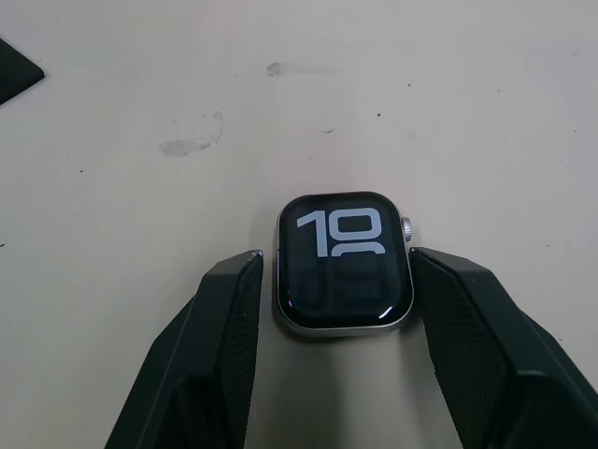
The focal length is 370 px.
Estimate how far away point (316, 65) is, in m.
0.160
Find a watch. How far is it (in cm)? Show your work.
Location: (343, 270)
Opposite edges: (340, 192), (345, 334)
Apparent span = √((345 - 340)² + (334 - 192)²) = 142 px
Actual span ≈ 3.8 cm
Distance = focal length × actual span / apparent span = 370 × 3.8 / 142 = 9.9 cm
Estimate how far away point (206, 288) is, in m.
0.073
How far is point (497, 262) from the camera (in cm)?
10.9
